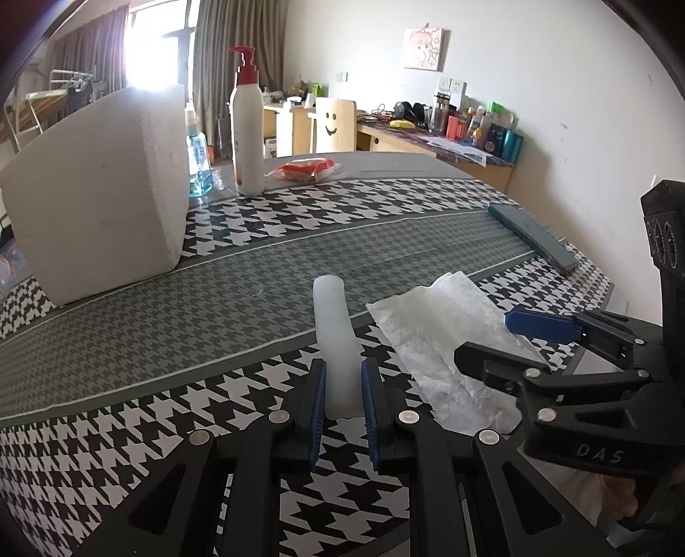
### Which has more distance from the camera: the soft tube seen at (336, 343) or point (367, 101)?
point (367, 101)

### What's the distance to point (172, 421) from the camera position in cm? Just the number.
11.0

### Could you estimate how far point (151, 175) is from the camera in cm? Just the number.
13.3

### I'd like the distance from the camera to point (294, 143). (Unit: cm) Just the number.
153.8

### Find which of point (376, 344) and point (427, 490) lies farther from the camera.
point (376, 344)

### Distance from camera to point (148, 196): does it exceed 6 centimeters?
Yes

